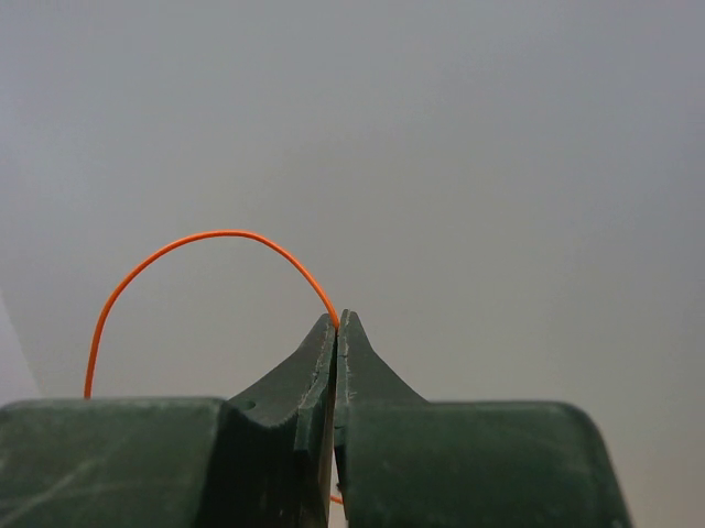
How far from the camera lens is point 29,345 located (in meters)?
0.74

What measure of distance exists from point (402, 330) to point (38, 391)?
65.3 cm

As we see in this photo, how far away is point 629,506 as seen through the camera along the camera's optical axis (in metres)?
0.61

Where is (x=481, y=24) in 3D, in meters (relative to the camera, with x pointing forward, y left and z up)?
(0.489, -0.144, 0.275)

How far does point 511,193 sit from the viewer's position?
535 mm

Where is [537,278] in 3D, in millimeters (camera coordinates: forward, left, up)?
(560, -235, -15)

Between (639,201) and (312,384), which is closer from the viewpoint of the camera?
(312,384)

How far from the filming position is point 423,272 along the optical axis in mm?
586

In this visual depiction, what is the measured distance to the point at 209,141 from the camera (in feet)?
1.93

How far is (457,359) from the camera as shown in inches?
24.05

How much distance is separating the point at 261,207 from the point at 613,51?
459 mm

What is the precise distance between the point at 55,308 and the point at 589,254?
81.4cm

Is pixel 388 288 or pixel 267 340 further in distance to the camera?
pixel 267 340

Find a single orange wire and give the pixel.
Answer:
[197, 235]

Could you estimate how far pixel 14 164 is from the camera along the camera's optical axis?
65.5 cm

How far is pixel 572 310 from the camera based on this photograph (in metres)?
0.56

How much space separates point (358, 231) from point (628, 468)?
50.2 cm

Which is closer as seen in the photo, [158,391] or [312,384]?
[312,384]
